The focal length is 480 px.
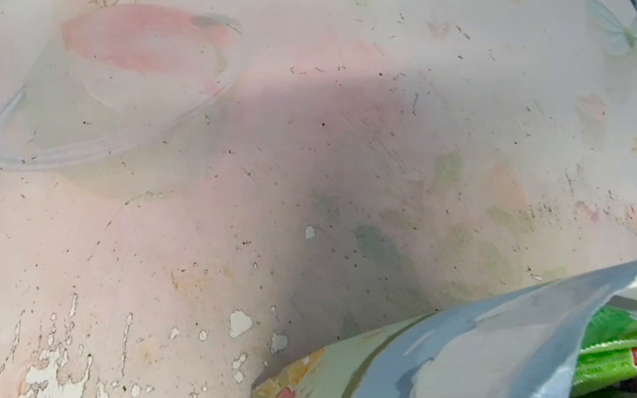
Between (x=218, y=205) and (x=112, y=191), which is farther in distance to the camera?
(x=218, y=205)

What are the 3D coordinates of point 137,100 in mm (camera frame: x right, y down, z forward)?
(-168, -84, 417)

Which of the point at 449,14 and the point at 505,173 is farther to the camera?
the point at 449,14

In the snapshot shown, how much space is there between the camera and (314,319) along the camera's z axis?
427mm

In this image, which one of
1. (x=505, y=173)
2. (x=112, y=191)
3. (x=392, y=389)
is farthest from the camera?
(x=505, y=173)

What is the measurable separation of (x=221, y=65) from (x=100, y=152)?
14.5cm

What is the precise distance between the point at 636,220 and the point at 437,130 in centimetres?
23.1

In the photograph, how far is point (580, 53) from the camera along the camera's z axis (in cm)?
65.7

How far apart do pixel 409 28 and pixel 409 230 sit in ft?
0.731

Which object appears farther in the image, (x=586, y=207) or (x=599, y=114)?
(x=599, y=114)

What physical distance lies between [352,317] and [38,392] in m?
0.253

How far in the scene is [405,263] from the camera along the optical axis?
1.563ft

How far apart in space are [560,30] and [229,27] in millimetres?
423

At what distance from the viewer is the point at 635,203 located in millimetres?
610

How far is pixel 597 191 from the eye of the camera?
0.593 m

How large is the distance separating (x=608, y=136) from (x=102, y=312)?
57.3cm

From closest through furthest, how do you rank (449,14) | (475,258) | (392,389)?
1. (392,389)
2. (475,258)
3. (449,14)

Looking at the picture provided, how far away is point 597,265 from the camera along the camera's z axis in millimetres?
561

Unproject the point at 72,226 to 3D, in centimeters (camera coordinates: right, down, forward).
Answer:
(-20.1, 2.3, 36.7)

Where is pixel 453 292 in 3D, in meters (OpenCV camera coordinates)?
(0.113, 0.076, 0.487)

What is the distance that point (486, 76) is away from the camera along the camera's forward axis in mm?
587

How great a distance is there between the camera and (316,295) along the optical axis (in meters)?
0.434

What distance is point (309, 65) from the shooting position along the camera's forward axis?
0.500 m
